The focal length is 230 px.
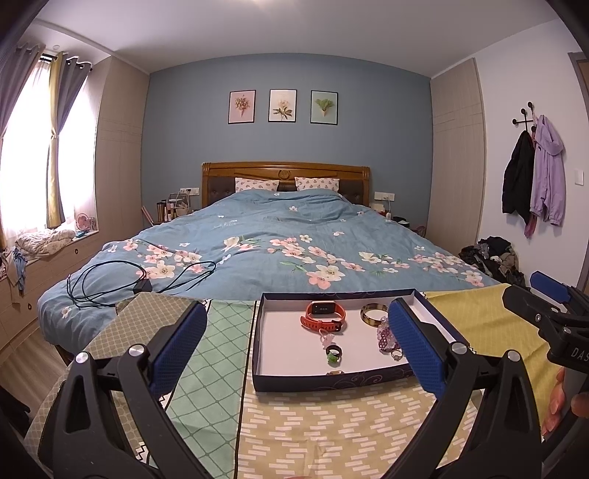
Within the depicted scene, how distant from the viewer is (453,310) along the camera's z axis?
0.360 meters

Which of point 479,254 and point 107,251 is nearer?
point 107,251

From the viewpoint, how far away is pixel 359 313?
37.7cm

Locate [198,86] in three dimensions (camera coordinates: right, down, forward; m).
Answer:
(-1.147, -1.766, 2.036)

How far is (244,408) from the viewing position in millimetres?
187

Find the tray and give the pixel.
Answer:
[331, 385]

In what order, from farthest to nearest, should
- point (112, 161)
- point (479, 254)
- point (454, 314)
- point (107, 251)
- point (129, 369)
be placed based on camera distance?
point (112, 161), point (479, 254), point (107, 251), point (454, 314), point (129, 369)

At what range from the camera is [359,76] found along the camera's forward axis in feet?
6.723

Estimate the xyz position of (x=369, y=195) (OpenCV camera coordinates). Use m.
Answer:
(0.802, -0.471, 2.401)

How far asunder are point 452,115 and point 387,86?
2.709 feet

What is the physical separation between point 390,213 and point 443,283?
1.962m

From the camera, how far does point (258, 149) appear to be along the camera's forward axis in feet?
7.434

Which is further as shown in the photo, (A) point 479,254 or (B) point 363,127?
(B) point 363,127

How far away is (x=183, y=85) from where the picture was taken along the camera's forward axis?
2.017m

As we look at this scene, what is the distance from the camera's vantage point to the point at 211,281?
582 millimetres

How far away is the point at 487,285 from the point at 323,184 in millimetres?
1734

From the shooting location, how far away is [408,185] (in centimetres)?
238.7

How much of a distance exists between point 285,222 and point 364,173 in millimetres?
1399

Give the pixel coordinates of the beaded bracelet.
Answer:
(387, 337)
